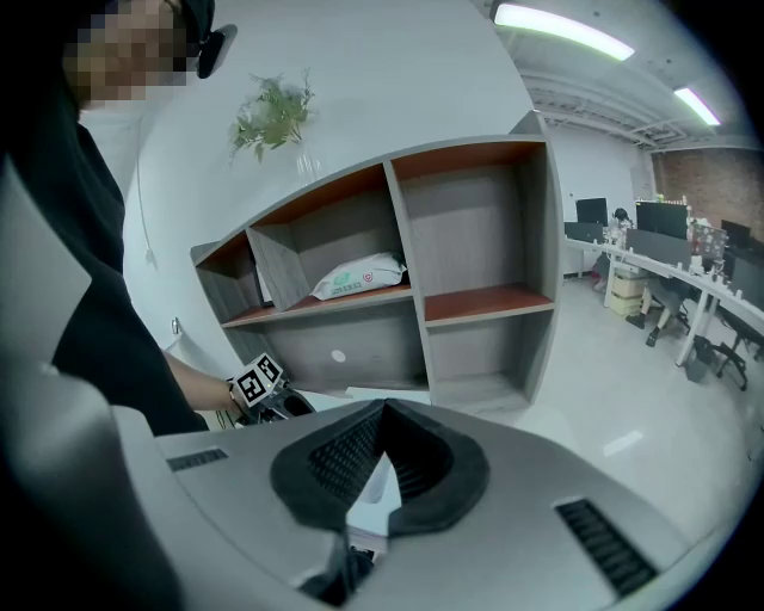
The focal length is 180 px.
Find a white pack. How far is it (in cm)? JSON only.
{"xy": [353, 277], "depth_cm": 33.0}
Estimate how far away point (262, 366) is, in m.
0.304
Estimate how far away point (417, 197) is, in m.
0.342
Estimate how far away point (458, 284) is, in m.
0.404
